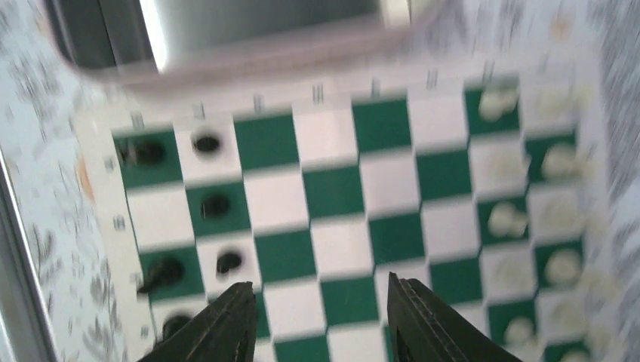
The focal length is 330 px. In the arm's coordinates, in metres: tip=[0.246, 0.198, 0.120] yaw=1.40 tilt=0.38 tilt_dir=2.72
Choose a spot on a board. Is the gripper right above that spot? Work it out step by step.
Board: at (339, 188)
Spot straight below the gripper: (312, 223)
Error right in the picture: about 0.016 m
Error up in the picture: about 0.022 m
Picture right, in the arm's axes = (cos(yaw), sin(yaw)) = (cos(1.40), sin(1.40)) = (0.170, 0.985)
Picture up, in the arm's axes = (-sin(yaw), cos(yaw)) = (-0.985, 0.170)
Move = error right * picture right + error up * picture up = 0.016 * (0.170, 0.985) + 0.022 * (-0.985, 0.170) = (-0.019, 0.019) m
New position = tip + move = (0.246, 0.198) + (-0.019, 0.019) = (0.227, 0.217) m
Length of the move = sqrt((-0.019)^2 + 0.019^2) = 0.027 m
Lined up (within 0.02 m)? 0.027 >= 0.02, so no
